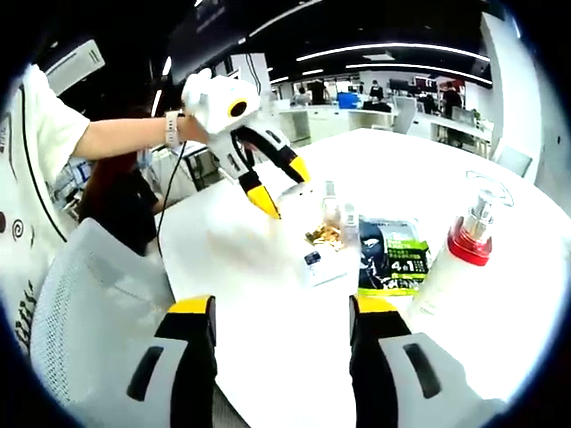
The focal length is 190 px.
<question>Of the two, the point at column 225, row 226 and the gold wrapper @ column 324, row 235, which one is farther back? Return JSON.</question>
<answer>{"result": "point at column 225, row 226"}</answer>
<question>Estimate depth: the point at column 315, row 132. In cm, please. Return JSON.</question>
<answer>{"result_cm": 278.3}</answer>
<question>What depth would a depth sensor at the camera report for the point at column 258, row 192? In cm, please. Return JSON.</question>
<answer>{"result_cm": 21.9}</answer>
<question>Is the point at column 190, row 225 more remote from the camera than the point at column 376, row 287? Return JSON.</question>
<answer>{"result": true}</answer>
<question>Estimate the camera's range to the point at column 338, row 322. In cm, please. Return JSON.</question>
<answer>{"result_cm": 17.9}</answer>
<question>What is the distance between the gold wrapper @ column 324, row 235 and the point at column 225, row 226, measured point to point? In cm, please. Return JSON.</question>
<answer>{"result_cm": 19.6}</answer>
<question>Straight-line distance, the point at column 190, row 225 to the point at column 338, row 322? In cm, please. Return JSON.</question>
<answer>{"result_cm": 36.4}</answer>
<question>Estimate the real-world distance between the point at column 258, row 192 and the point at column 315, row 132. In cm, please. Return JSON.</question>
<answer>{"result_cm": 292.1}</answer>
